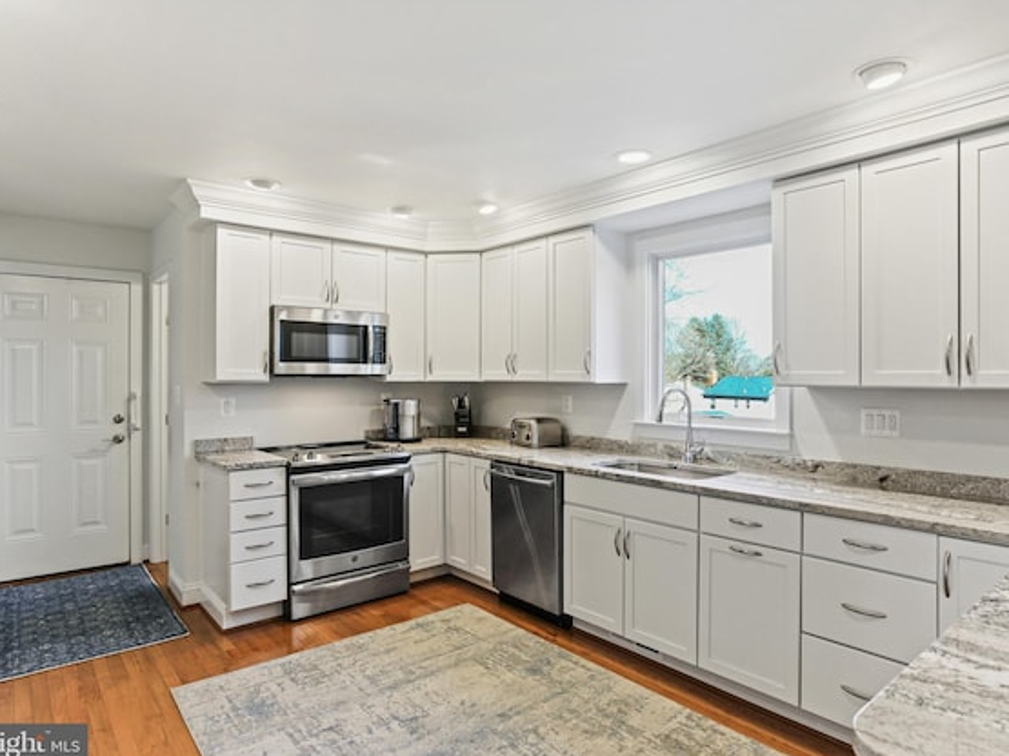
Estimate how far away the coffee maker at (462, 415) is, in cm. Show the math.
Edge pixels: (460, 393), (464, 437)
Actual span ≈ 33.6 cm
Apparent span = √((464 − 460)² + (437 − 393)²) = 44 px
Focal length ≈ 640 px
Depth = focal length × actual span / apparent span = 640 × 33.6 / 44 = 488.7 cm
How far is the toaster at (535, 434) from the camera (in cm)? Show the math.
Edge pixels: (510, 432), (567, 432)
Actual span ≈ 38.0 cm
Apparent span = 567 − 510 = 57 px
Depth = focal length × actual span / apparent span = 640 × 38.0 / 57 = 426.7 cm
